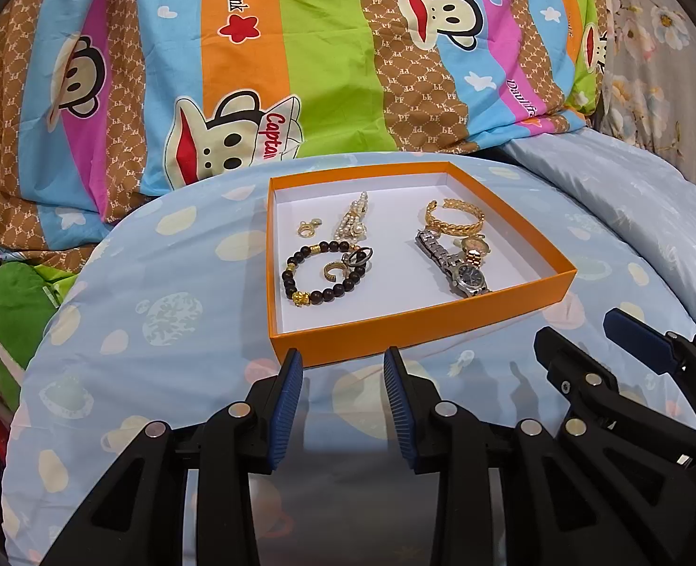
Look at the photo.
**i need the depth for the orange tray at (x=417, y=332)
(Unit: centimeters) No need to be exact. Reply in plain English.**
The camera is separated from the orange tray at (x=417, y=332) by 15 cm.

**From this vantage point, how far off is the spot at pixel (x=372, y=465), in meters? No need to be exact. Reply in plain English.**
From where the picture was taken, the spot at pixel (x=372, y=465) is about 0.11 m away.

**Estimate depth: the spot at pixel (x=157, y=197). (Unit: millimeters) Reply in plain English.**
The spot at pixel (x=157, y=197) sits 361 mm from the camera.

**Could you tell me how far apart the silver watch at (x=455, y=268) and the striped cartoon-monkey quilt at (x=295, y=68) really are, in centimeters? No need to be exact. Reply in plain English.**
The vector from the silver watch at (x=455, y=268) to the striped cartoon-monkey quilt at (x=295, y=68) has a length of 39 cm.

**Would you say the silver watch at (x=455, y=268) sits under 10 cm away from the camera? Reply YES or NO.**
NO

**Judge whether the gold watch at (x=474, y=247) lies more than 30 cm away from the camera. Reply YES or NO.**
NO

